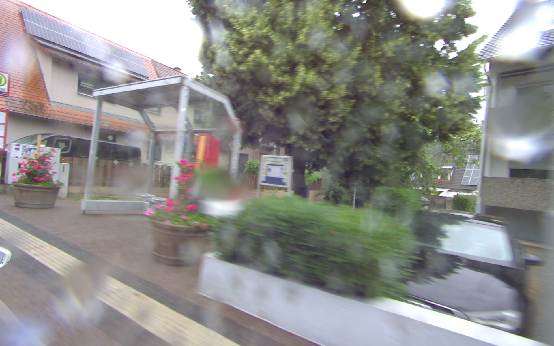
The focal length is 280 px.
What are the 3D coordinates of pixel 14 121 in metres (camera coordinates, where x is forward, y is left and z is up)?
(11.06, 10.25, 2.21)

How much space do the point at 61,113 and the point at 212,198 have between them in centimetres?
1215

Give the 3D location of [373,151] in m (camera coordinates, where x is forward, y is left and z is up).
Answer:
(8.08, -2.69, 0.80)

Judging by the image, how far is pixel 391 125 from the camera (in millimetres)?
7065

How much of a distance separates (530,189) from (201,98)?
12.3m

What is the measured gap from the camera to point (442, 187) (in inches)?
1837

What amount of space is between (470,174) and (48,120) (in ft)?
172

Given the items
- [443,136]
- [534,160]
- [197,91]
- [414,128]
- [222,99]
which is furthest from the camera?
[534,160]

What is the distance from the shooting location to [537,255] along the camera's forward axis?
8.86 m

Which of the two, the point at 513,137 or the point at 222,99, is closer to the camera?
the point at 222,99

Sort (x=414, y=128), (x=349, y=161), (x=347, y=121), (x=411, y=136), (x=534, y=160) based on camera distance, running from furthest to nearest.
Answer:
(x=534, y=160)
(x=414, y=128)
(x=411, y=136)
(x=349, y=161)
(x=347, y=121)

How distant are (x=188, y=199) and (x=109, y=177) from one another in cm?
813

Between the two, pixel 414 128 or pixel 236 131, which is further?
pixel 414 128

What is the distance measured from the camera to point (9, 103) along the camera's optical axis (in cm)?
1082

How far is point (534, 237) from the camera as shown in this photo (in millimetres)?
11811

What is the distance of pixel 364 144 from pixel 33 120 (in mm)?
12913

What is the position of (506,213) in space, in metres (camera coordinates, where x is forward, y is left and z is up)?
(12.54, -10.07, -1.39)

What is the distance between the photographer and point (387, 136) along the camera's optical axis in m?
8.73

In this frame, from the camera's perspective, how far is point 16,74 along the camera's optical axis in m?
11.7

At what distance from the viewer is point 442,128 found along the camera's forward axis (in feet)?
29.5

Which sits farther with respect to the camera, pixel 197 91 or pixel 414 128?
pixel 414 128

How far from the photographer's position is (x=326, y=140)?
7162 millimetres

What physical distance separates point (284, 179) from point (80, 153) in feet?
27.8
